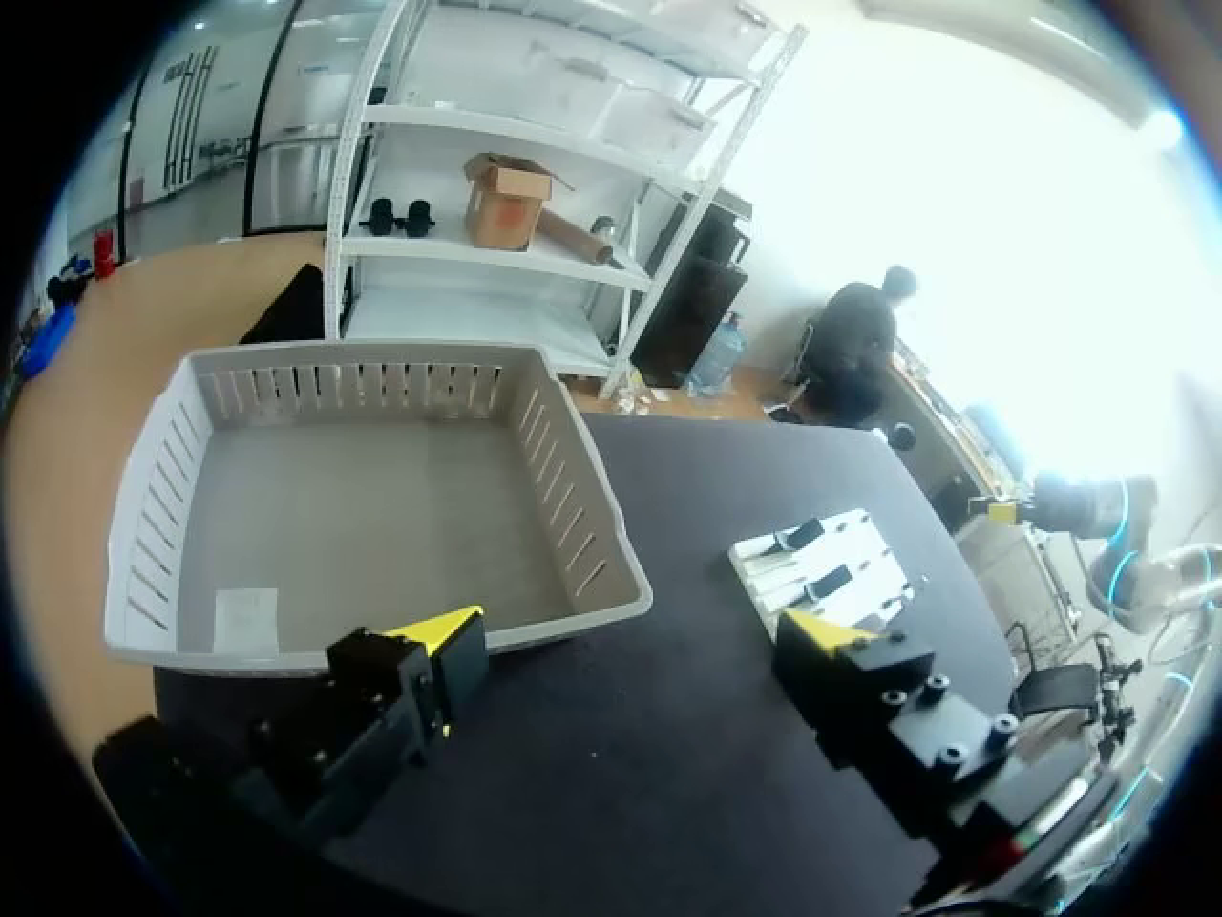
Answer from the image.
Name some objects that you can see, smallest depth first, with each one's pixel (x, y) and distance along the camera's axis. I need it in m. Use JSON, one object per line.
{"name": "white plastic tray", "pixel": [850, 549], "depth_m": 0.450}
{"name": "cardboard box", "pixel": [508, 195], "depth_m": 0.926}
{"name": "white metal shelf", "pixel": [447, 241], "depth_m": 0.976}
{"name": "brown cardboard tube", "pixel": [583, 243], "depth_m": 1.218}
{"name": "black cabinet", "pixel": [705, 285], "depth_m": 1.574}
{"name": "white metal shelf", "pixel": [566, 337], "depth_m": 1.663}
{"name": "large water bottle", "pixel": [709, 377], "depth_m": 2.010}

